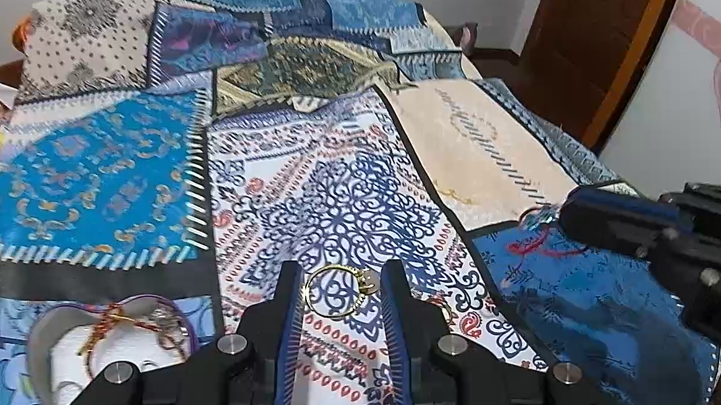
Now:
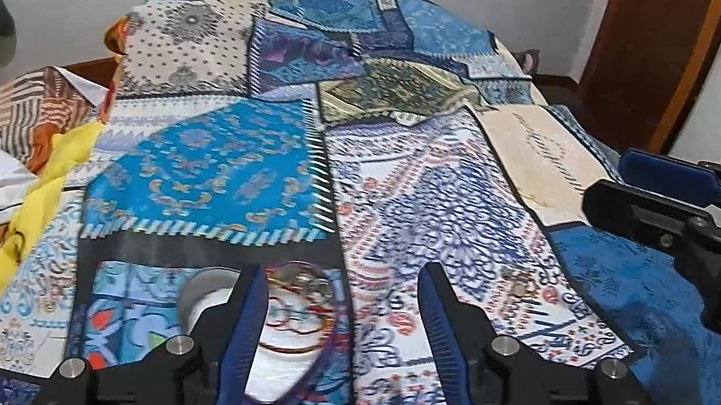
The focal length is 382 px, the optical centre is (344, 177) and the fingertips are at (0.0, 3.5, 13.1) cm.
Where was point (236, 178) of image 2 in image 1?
[106, 190]
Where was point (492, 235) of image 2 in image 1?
[393, 249]
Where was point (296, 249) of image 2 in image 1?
[164, 272]
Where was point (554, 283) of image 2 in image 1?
[477, 308]
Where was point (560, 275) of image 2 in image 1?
[485, 296]
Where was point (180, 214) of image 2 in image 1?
[44, 238]
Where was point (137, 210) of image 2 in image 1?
[4, 236]
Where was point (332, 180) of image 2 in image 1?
[209, 185]
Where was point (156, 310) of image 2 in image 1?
[24, 350]
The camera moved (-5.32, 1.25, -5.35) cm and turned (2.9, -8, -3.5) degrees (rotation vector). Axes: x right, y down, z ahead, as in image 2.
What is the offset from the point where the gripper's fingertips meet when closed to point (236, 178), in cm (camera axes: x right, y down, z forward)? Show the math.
In image 1: (106, 190)
Lens distortion: too large to triangulate
Estimated depth ≈ 33.7 cm
Right of the camera ≈ -9.8 cm
Down from the camera ≈ 0.1 cm
From the fingertips = (right, down, depth) − fingertips = (-9.8, 0.1, 33.7) − (0.0, 3.5, 13.1) = (-9.8, -3.4, 20.6) cm
If I closed now, would that point be between the fingertips? no
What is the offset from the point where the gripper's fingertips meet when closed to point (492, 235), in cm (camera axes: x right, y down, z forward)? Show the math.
In image 1: (393, 249)
Lens distortion: too large to triangulate
Estimated depth ≈ 26.0 cm
Right of the camera ≈ 10.8 cm
Down from the camera ≈ 4.2 cm
From the fingertips = (right, down, depth) − fingertips = (10.8, 4.2, 26.0) − (0.0, 3.5, 13.1) = (10.8, 0.7, 12.9) cm
If I closed now, would that point be between the fingertips? no
